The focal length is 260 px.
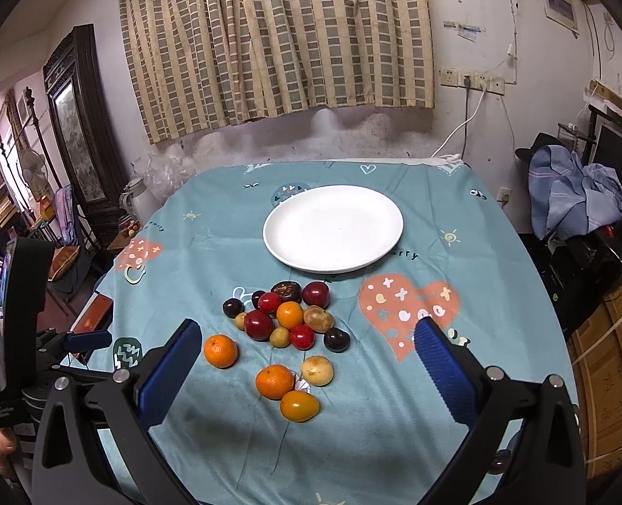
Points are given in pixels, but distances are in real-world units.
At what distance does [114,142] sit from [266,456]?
1.846 m

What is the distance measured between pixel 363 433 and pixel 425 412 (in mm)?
74

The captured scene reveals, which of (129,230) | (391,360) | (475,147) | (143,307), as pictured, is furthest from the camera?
(129,230)

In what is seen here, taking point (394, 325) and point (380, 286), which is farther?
point (380, 286)

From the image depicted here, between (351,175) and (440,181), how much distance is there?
0.231 metres

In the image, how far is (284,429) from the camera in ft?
0.774

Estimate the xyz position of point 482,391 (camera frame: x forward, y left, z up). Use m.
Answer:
(0.058, -0.054, -0.045)

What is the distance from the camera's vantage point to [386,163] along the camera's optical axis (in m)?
0.661

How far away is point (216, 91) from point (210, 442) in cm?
118.2

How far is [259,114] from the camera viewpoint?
937 mm

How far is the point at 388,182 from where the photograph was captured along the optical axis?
22.93 inches

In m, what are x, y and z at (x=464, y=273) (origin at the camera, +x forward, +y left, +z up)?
(0.347, -0.241, -0.033)

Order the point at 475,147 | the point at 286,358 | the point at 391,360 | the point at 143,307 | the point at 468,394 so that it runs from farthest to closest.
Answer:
the point at 475,147, the point at 143,307, the point at 286,358, the point at 391,360, the point at 468,394

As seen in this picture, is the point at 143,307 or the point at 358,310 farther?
the point at 143,307

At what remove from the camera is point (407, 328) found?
0.311 metres

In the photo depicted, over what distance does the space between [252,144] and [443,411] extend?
1295 mm

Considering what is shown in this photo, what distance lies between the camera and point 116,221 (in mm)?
1332

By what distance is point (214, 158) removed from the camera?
1.262 meters

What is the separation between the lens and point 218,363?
29.4cm

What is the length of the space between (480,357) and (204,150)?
1442mm

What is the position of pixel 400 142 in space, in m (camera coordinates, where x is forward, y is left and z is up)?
(1.068, -0.424, 0.515)

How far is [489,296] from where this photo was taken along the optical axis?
0.305 meters

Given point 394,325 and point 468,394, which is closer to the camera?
point 468,394
